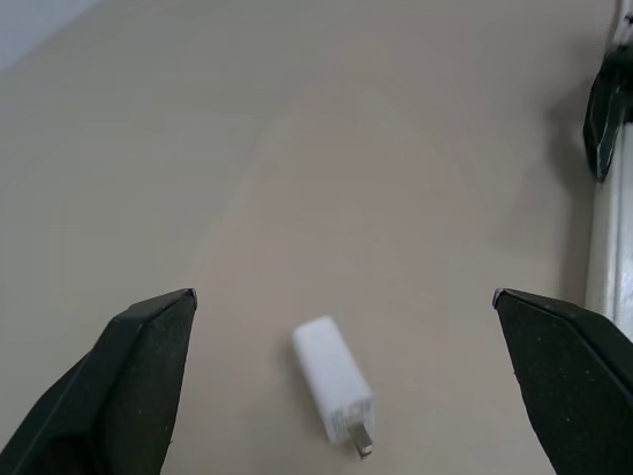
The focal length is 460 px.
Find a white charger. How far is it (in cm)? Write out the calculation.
Location: (340, 390)
Edge pixels: (314, 321), (366, 456)
Apparent size = √((366 - 314)² + (456 - 321)²) = 145 px
Real size ≈ 6.5 cm
Distance = focal length · real size / apparent size = 460 · 6.5 / 145 = 20.6 cm
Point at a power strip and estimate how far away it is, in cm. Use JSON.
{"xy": [630, 248], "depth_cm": 22.8}
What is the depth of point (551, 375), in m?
0.081
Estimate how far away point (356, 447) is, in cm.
20.2
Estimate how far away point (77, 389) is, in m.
0.063
